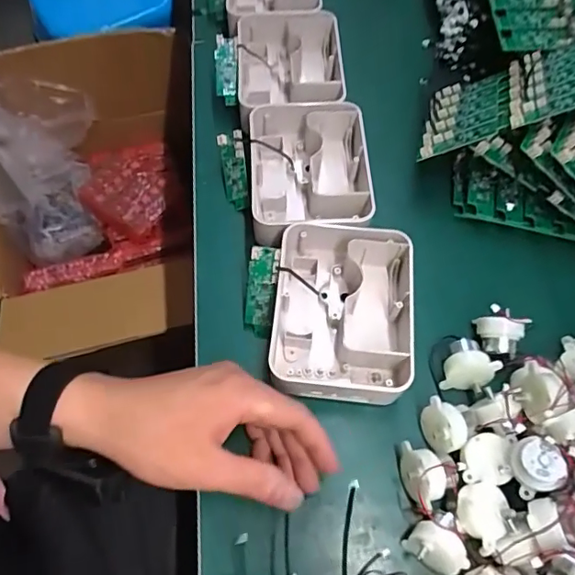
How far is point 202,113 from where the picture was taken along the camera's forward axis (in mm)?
491

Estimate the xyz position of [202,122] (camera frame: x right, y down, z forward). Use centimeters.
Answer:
(-8.1, -15.6, 48.3)

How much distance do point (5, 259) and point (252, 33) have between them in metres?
0.764

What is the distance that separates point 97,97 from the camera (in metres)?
0.919

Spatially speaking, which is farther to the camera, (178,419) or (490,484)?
(490,484)

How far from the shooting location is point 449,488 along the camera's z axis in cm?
33.9

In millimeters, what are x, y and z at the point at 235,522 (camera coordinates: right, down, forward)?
(-35, 156, 340)

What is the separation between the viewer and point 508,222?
442 mm

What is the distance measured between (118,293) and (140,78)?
15.33 inches

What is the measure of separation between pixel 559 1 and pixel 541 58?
7.2cm

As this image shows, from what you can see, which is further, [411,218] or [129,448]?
[411,218]

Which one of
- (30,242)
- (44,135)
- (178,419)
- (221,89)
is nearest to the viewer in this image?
(178,419)

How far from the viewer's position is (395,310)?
39.1 centimetres

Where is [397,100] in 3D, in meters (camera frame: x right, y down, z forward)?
(0.107, -0.183, 0.509)

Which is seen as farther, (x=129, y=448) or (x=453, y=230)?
(x=453, y=230)

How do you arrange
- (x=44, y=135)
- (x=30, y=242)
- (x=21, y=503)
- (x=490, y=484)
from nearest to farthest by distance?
1. (x=490, y=484)
2. (x=21, y=503)
3. (x=44, y=135)
4. (x=30, y=242)

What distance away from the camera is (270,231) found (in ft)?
1.325

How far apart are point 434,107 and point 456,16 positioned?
0.110 metres

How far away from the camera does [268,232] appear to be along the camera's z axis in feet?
1.327

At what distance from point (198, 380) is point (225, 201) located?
0.202 meters

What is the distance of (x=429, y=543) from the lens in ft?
1.032

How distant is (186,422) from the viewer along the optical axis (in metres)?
0.283

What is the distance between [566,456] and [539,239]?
0.634 feet
